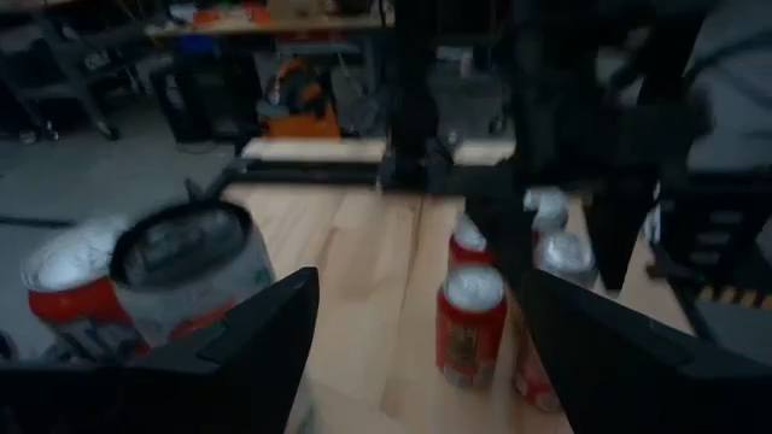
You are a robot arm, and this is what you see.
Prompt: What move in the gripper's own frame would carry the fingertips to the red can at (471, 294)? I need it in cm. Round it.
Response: right: 6; down: 13; forward: 21

